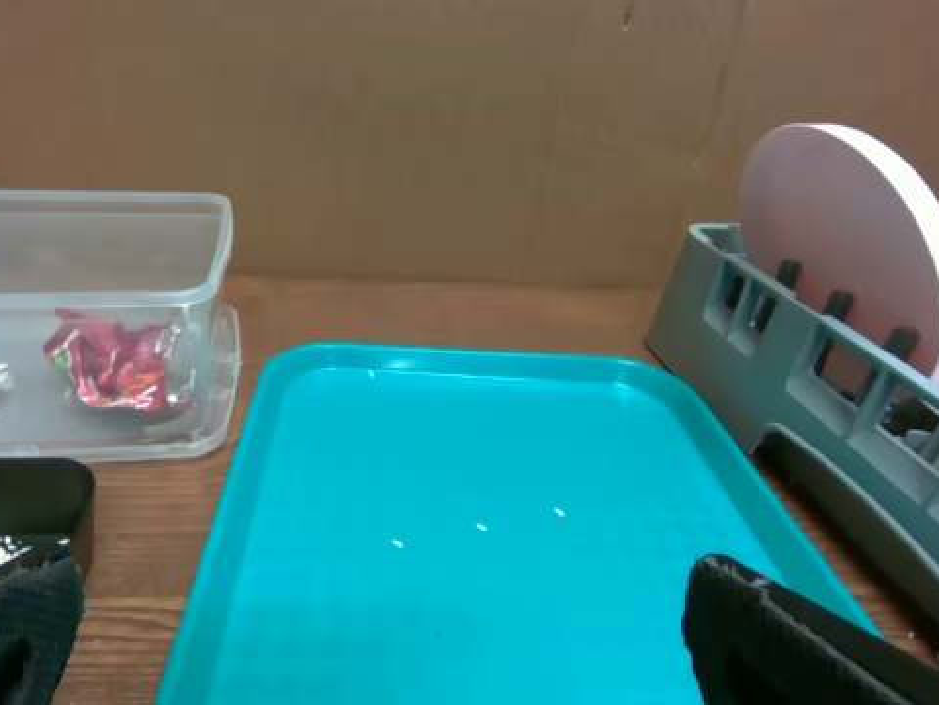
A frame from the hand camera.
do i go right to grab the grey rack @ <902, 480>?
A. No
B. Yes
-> B
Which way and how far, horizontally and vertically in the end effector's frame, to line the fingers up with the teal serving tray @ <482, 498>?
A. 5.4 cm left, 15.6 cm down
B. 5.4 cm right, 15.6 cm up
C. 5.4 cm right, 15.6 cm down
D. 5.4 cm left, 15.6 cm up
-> C
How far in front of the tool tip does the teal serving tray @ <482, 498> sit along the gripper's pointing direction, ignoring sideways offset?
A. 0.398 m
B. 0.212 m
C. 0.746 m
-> B
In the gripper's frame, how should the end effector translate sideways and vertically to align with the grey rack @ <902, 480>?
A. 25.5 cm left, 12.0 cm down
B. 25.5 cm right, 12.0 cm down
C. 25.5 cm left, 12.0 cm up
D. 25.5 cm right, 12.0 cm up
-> B
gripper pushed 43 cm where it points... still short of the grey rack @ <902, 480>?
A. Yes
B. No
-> B
